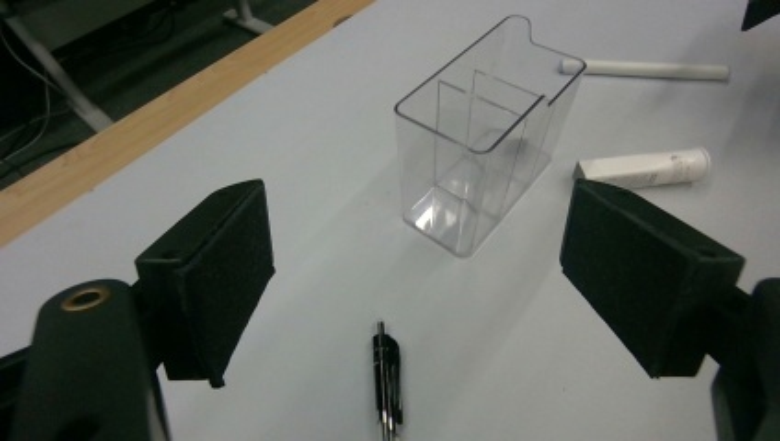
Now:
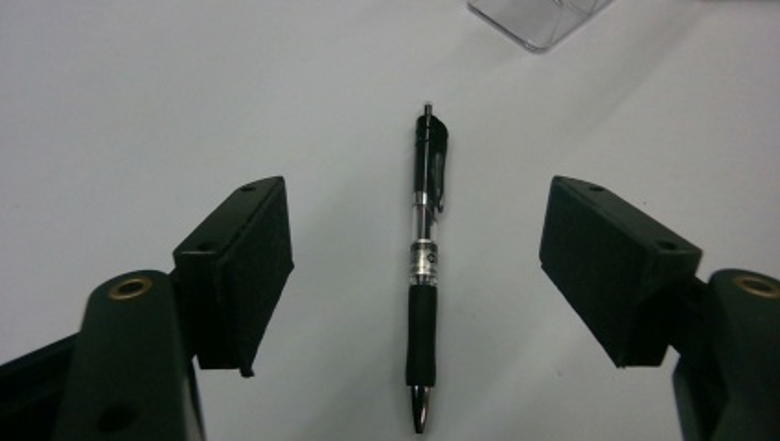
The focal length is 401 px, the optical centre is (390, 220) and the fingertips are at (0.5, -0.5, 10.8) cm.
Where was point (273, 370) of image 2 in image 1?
out of view
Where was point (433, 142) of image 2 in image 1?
[387, 360]
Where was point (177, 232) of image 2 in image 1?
out of view
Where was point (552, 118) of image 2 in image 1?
[482, 318]
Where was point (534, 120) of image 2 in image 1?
[467, 321]
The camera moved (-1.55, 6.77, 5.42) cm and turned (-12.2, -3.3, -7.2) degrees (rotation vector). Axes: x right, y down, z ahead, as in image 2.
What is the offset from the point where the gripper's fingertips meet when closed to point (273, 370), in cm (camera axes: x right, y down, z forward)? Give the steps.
Same point in image 1: out of view, so can't triangulate
Depth by eye ≈ 16.1 cm
Right of the camera = (x − centre x) × depth ÷ focal length = (273 − 390) × 16.1 ÷ 401 = -4.7 cm
Down from the camera = (y − centre y) × depth ÷ focal length = (370 − 220) × 16.1 ÷ 401 = 6.0 cm
From the fingertips = (right, down, depth) − fingertips = (-4.7, 6.0, 16.1) − (0.5, -0.5, 10.8) = (-5.2, 6.5, 5.3) cm
Between the fingers? no
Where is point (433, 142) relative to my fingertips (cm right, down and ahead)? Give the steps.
Same point in image 1: (387, 360)
Lens distortion: small
Corrected for the turn = (387, 360) rotated by (12.2, 3.3, 7.2) degrees = (398, 270)
Parallax in y = 270 − 142 = 128 px
Pixels from centre = 270 − 220 = 50 px
Depth = (focal length × move down − pixels from centre × move ahead) ÷ parallax = (401 × 6.77 − 50 × 5.42) ÷ 128 = (2714.77 − 271) ÷ 128 = 2443.77 ÷ 128 = 19.1 cm
Right of the camera = (x − centre x) × depth ÷ focal length = (433 − 390) × 19.1 ÷ 401 = 2.0 cm
Down from the camera = (y − centre y) × depth ÷ focal length = (142 − 220) × 19.1 ÷ 401 = -3.7 cm
From the fingertips = (right, down, depth) − fingertips = (2.0, -3.7, 19.1) − (0.5, -0.5, 10.8) = (1.5, -3.2, 8.3) cm
Between the fingers? no
